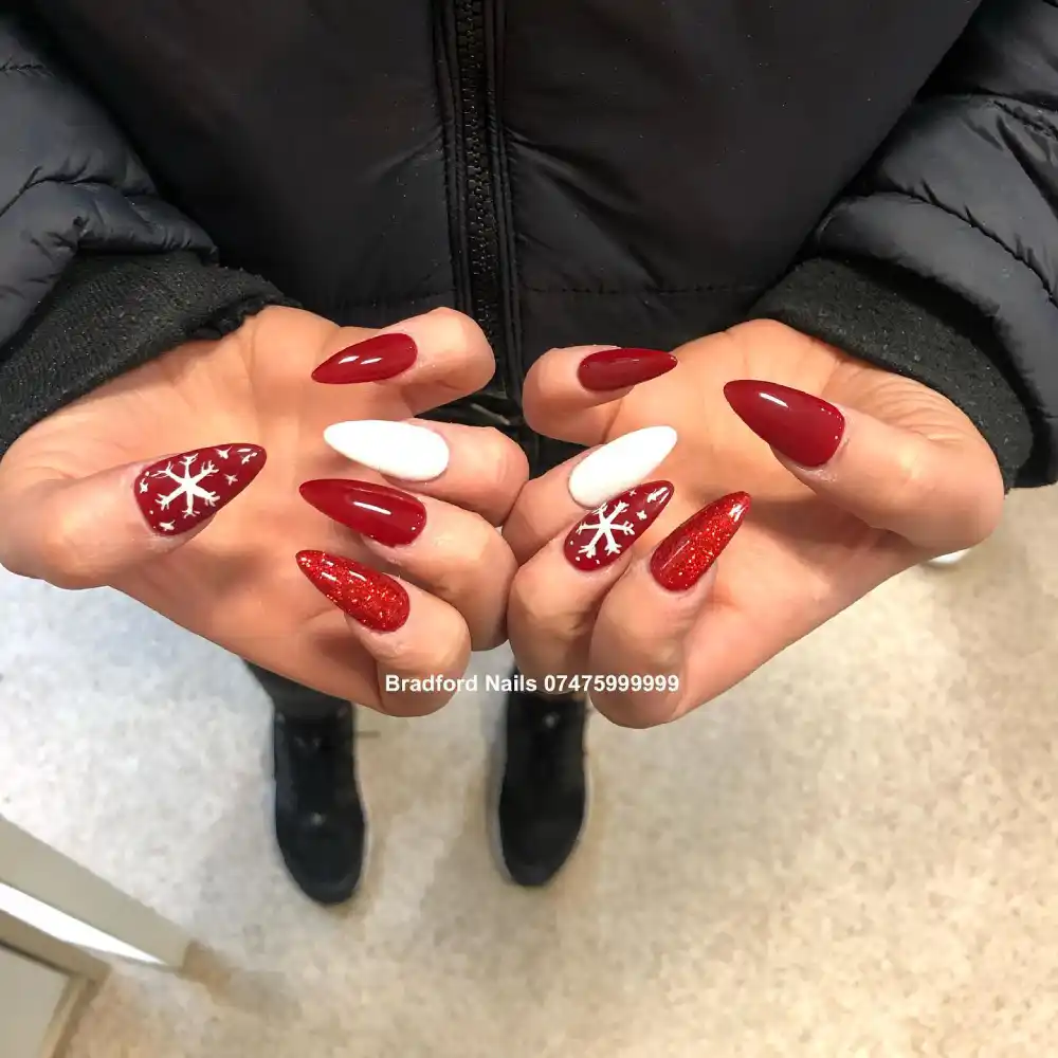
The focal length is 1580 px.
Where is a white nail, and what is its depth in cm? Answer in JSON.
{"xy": [390, 448], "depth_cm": 33.6}
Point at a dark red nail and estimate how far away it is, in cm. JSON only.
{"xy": [195, 486], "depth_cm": 30.8}
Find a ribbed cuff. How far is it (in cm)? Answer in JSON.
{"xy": [910, 341], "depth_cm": 34.5}
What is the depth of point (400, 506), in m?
0.327
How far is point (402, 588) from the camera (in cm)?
32.5
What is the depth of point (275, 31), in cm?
31.8
